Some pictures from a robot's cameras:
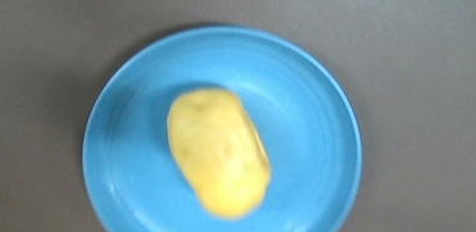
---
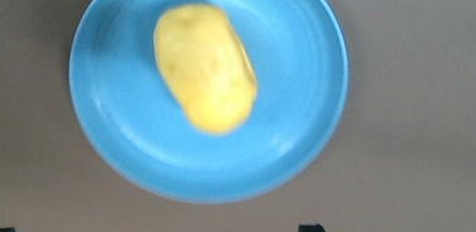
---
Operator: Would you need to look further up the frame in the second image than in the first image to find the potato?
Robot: yes
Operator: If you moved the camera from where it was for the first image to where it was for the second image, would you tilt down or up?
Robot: down
